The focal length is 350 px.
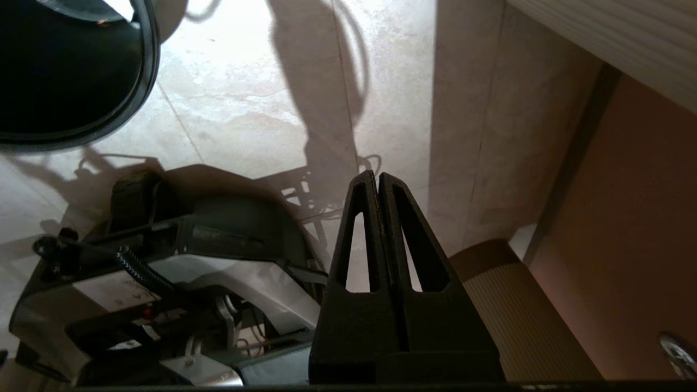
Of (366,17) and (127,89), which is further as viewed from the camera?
(366,17)

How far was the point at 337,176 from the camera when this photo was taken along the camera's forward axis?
817mm

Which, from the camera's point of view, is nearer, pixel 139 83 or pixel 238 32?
pixel 139 83

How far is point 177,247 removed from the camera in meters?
0.51

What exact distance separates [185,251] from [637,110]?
89.8cm

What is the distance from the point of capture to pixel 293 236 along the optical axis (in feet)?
2.39

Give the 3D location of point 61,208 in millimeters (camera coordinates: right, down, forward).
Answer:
(-585, 23, 701)

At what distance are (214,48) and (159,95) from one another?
12.9 centimetres

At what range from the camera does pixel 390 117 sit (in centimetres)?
73.4

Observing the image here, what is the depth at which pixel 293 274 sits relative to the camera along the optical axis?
2.077 ft

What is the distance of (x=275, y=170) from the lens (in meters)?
0.76

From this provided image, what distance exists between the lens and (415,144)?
801 millimetres

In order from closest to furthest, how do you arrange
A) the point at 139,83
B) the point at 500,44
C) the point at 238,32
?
the point at 139,83 → the point at 238,32 → the point at 500,44

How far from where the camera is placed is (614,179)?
804 mm

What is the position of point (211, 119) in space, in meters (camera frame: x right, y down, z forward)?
(-0.256, -0.144, 0.644)

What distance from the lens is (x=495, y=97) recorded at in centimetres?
76.0

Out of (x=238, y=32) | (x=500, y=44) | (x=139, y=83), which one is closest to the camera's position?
(x=139, y=83)

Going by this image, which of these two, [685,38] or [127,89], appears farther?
[127,89]

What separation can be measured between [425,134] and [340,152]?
0.20 m

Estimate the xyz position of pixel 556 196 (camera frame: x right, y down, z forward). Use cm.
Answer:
(63.7, -0.2, 105.6)

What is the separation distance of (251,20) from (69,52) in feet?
0.81

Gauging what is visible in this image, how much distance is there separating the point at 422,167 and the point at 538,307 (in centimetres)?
57.1

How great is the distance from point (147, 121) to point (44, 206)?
30.2 cm
